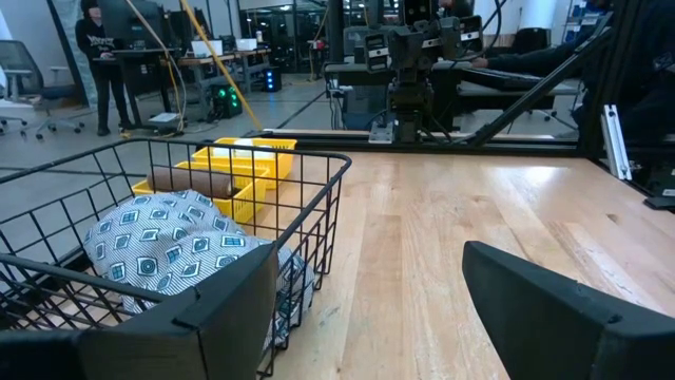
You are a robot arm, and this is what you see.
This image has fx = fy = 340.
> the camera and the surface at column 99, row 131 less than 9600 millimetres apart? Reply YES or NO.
YES
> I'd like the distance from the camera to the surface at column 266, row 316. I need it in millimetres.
About 92 millimetres.
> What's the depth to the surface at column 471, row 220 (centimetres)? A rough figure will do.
It's about 48 centimetres away.
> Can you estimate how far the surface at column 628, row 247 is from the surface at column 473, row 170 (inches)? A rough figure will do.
approx 11 inches
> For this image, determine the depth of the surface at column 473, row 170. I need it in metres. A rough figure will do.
It's roughly 0.65 metres from the lens.
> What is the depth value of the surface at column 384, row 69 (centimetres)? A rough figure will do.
Maybe 55 centimetres.
